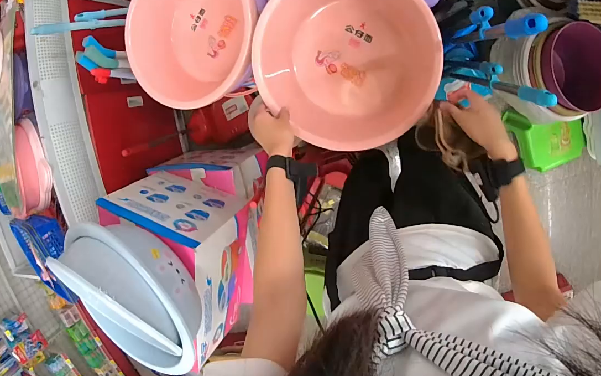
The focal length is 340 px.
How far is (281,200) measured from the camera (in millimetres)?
475

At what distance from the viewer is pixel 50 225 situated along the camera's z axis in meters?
0.730

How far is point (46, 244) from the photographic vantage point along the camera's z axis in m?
0.702

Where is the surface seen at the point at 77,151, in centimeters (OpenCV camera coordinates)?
(-68.6, -9.3, 87.4)

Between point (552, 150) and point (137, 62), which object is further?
point (552, 150)

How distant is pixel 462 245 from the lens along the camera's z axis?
43.0cm

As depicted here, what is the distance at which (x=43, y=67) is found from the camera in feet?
2.455

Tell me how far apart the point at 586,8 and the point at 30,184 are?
1.415 metres

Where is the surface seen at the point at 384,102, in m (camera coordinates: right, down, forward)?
(0.177, -0.178, 0.687)

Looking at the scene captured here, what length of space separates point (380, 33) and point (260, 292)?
0.558 metres

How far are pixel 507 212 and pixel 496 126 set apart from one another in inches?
4.78

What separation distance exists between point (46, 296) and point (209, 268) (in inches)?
73.71

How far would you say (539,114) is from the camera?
719mm

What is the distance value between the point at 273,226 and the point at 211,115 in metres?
1.104

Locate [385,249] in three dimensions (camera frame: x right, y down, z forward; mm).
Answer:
(105, 78, 411)

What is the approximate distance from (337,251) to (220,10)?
611 mm

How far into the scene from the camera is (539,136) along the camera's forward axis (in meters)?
0.934

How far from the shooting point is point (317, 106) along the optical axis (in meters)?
0.716

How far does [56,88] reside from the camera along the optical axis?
0.800 metres
